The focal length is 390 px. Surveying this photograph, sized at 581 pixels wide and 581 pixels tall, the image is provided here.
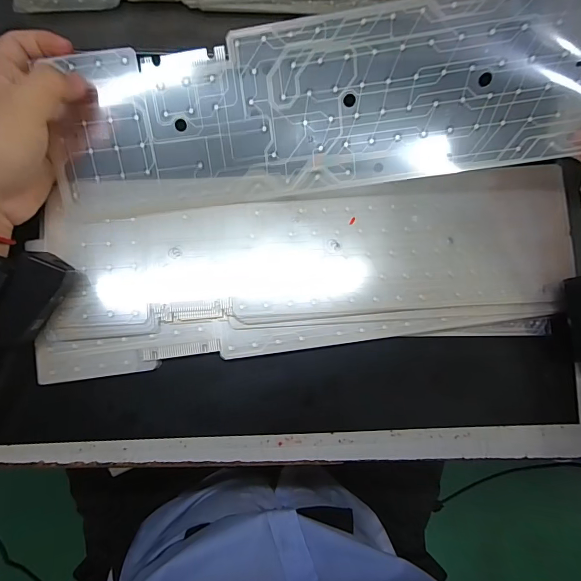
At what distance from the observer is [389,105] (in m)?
0.293

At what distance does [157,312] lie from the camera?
293mm

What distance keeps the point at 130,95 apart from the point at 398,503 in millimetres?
555

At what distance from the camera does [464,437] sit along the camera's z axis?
31.9 centimetres

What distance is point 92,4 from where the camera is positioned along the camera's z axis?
327 millimetres

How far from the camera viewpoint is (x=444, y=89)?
11.44 inches

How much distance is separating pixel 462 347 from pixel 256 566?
27.0 cm

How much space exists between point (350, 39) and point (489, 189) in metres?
0.162

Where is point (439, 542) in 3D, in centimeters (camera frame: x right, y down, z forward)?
(49.3, 83.7, 124.8)

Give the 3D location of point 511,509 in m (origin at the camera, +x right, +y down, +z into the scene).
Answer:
(0.648, 0.647, 1.124)

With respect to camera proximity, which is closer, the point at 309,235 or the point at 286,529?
the point at 309,235

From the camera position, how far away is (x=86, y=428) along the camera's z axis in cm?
28.6

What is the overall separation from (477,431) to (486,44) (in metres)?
0.285

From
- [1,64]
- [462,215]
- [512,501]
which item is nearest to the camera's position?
[1,64]

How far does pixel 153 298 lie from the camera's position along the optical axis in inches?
11.52

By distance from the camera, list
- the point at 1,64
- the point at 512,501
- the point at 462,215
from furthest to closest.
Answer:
the point at 512,501 → the point at 462,215 → the point at 1,64

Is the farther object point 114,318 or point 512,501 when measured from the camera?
point 512,501

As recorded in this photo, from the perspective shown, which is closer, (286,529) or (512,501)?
(286,529)

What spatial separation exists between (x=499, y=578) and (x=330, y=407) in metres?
1.302

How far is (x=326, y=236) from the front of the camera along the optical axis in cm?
31.3

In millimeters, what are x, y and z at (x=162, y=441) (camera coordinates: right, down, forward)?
(-101, 119, 292)

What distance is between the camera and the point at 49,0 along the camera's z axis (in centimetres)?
32.0

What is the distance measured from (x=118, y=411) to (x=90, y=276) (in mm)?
107
